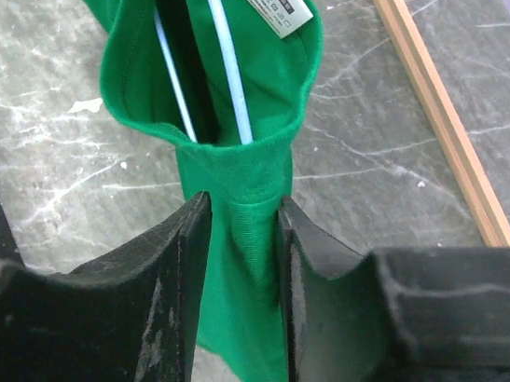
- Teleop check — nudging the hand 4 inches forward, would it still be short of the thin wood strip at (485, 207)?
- yes
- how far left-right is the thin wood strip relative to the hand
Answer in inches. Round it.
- 11 inches right
